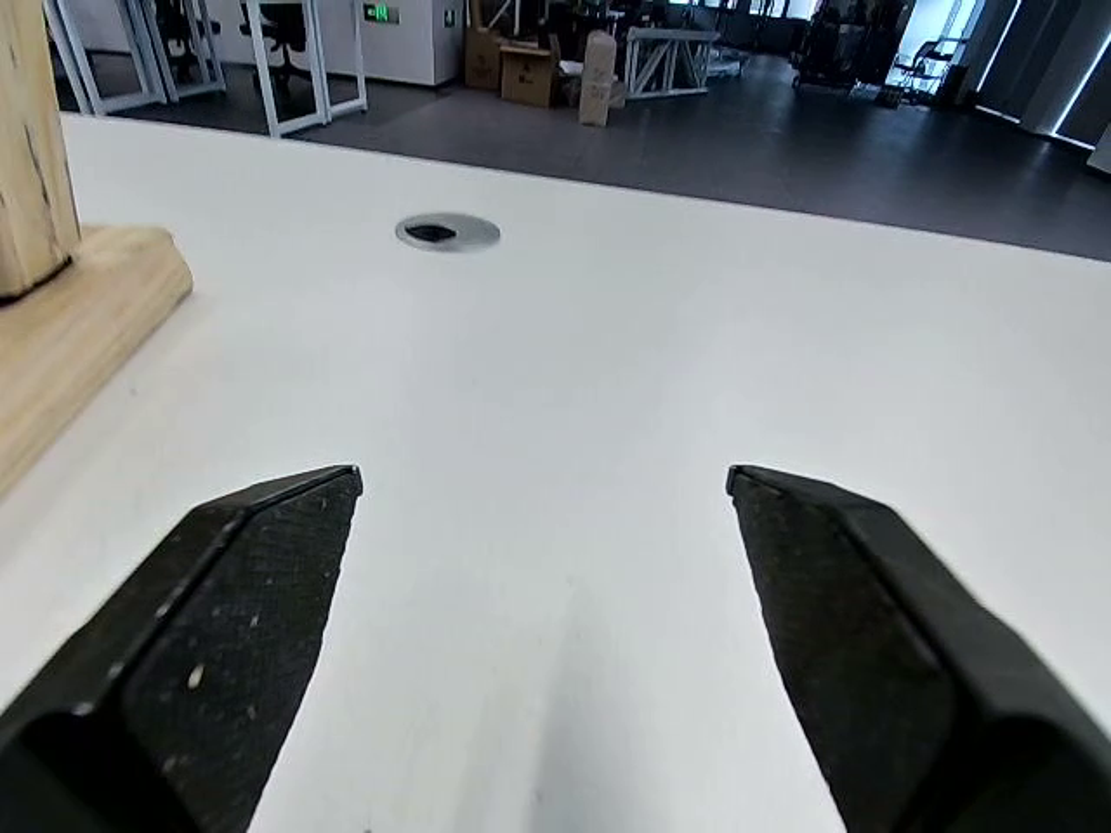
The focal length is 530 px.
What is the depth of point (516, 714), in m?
0.111
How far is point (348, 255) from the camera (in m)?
0.269
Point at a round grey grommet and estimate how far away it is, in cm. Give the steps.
Location: (434, 233)
Opposite edges: (396, 233), (499, 233)
Apparent span = 499 − 396 = 103 px
Real span ≈ 5.8 cm
Distance from the camera = focal length × real span / apparent span = 530 × 5.8 / 103 = 29.8 cm
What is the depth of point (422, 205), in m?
0.330
